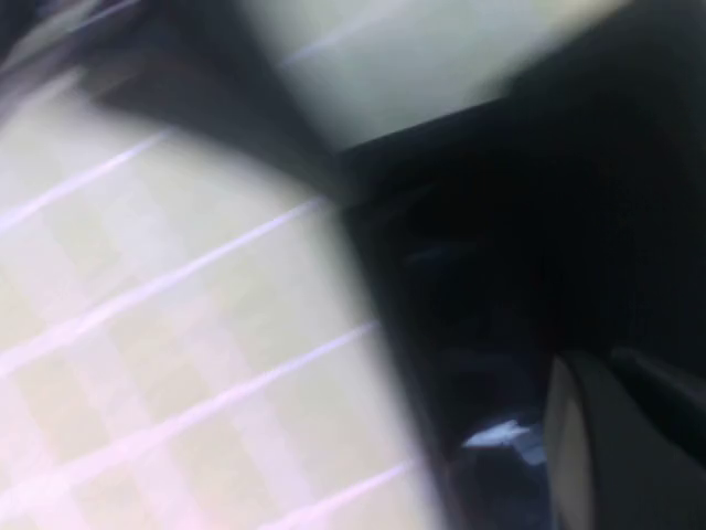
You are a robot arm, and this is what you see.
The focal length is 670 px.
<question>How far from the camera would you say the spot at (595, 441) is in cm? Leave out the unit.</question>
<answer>8.7</answer>
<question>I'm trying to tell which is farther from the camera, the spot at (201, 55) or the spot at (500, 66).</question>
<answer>spot at (500, 66)</answer>
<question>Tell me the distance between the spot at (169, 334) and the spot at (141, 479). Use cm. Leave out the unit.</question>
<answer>5.1</answer>
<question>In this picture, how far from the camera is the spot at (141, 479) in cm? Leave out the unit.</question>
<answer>23.4</answer>
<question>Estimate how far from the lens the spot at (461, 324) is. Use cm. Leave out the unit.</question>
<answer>21.9</answer>
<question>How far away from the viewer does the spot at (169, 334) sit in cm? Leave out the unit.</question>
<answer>23.3</answer>
